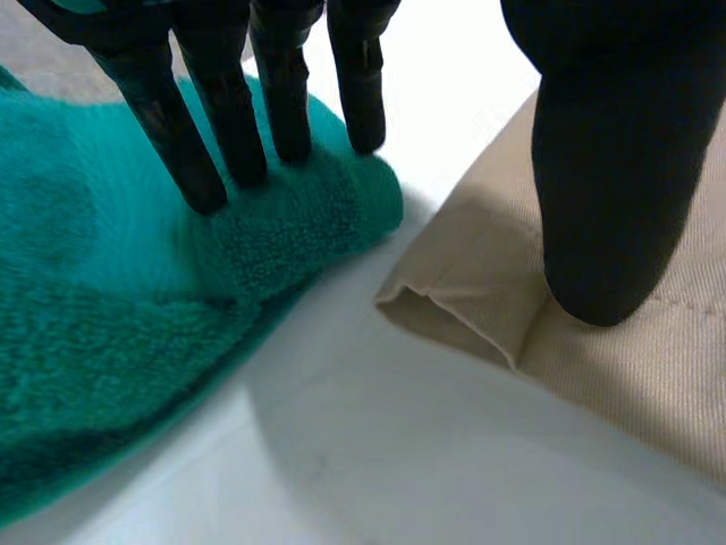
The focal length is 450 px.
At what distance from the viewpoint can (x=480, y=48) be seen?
0.271 m

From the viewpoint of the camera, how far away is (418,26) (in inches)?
12.82

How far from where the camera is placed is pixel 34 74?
0.492m

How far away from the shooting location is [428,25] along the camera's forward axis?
32.2cm

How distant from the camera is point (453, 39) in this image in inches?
11.55

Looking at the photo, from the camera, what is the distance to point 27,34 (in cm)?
47.5

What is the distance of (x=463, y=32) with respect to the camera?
29.5cm

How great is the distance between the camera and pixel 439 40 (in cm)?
29.9

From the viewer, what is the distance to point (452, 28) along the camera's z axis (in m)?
0.306
